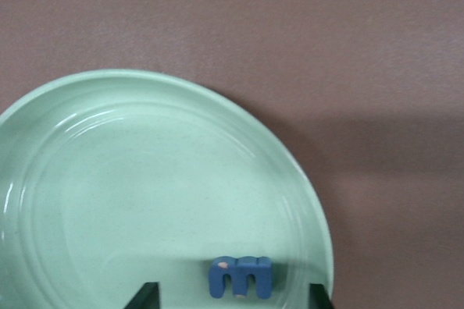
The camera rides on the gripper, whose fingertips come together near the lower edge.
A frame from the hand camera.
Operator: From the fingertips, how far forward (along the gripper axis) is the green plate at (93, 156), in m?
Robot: Approx. 0.007 m.
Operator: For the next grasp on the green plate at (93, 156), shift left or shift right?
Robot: The answer is left.
